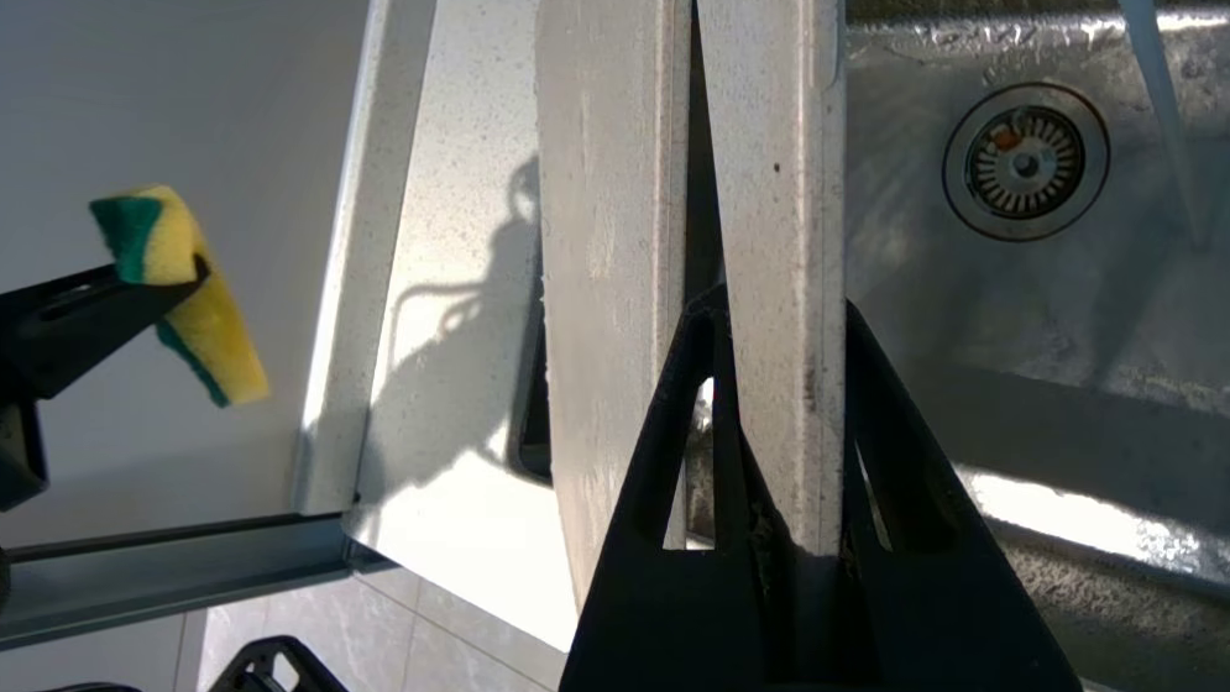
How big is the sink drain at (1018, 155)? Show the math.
Physical size ≈ 11.1 cm
Edge pixels: (973, 110), (1078, 215)
Size in pixels = √((1078 - 973)² + (215 - 110)²) = 148 px
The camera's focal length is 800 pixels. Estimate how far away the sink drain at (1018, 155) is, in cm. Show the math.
Depth = focal length · physical size / size in pixels = 800 · 11.1 / 148 = 60.0 cm
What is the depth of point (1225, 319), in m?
0.51
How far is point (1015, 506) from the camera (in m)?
0.56
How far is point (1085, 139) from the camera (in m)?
0.56
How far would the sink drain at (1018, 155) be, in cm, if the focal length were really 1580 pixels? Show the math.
Depth = focal length · physical size / size in pixels = 1580 · 11.1 / 148 = 118.5 cm
